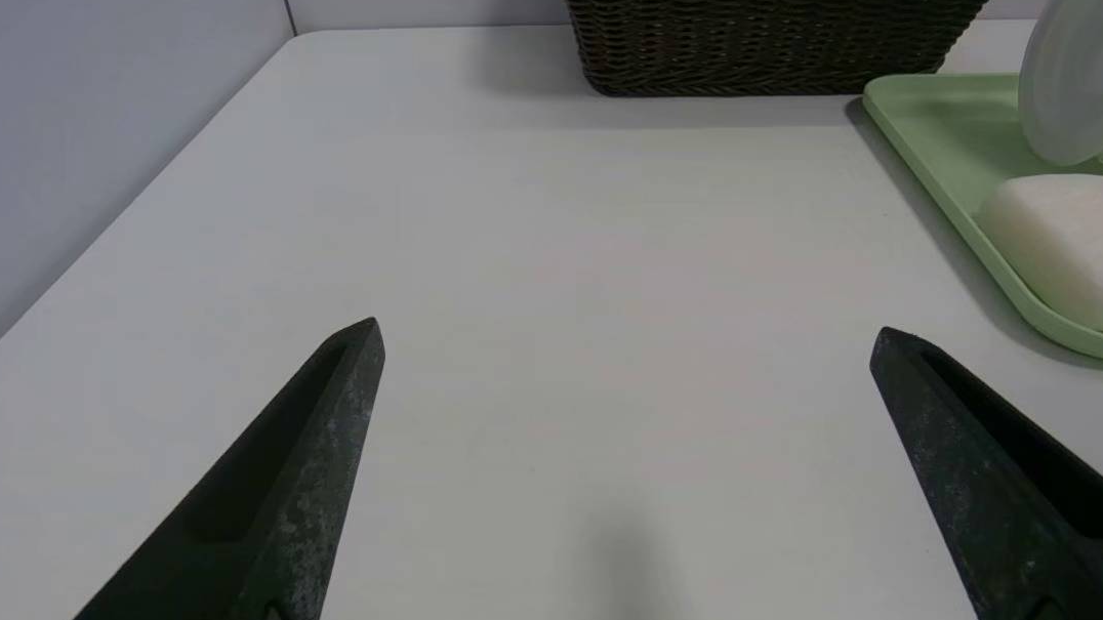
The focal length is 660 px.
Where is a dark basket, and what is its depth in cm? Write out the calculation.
Pixel: (669, 40)
Opposite edges: (577, 41), (953, 41)
Span in pixels = 953 - 577 = 376 px
Real span ≈ 24.1 cm
Depth = focal length · real span / span in pixels = 660 · 24.1 / 376 = 42.3 cm
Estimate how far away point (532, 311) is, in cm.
28.1
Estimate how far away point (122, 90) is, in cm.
36.2
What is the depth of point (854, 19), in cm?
40.1
